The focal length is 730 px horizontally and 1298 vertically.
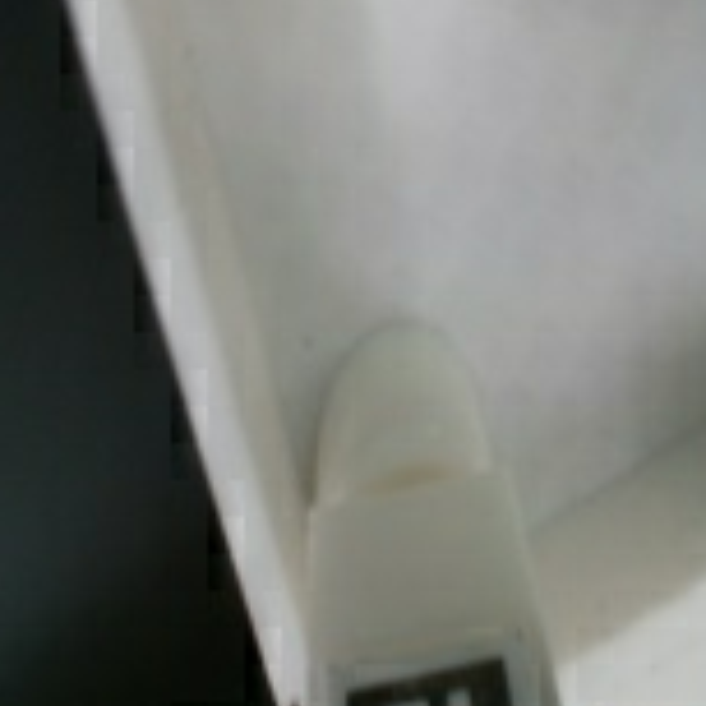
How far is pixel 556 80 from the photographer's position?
0.419ft

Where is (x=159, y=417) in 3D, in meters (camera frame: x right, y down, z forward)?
(-0.036, 0.007, 0.140)

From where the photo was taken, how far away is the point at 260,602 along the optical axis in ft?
0.381

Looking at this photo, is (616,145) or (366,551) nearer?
(366,551)

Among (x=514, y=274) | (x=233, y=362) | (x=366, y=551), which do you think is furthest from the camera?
(x=514, y=274)

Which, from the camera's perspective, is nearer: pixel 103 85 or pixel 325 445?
pixel 103 85

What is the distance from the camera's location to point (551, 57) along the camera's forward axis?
0.416 feet

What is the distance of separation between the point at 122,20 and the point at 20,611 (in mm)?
81

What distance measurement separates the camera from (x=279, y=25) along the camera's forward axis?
0.124m

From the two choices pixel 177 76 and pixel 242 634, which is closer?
pixel 177 76

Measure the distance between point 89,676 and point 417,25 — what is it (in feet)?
0.319

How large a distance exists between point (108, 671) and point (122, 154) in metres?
0.074

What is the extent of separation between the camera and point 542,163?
131 mm

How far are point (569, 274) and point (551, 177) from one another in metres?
0.011

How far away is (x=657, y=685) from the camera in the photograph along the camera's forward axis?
124mm

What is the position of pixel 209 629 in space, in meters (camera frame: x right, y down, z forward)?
(-0.029, 0.032, 0.150)

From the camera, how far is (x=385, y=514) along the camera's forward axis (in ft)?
0.280

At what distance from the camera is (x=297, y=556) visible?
128mm

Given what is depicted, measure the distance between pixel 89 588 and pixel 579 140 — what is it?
0.105 metres

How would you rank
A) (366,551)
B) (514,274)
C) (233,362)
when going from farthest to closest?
(514,274) > (233,362) > (366,551)

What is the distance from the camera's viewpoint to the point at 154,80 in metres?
0.103

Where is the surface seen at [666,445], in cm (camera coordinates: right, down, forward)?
(6.3, 1.0, 14.3)

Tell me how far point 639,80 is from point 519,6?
2.3 cm
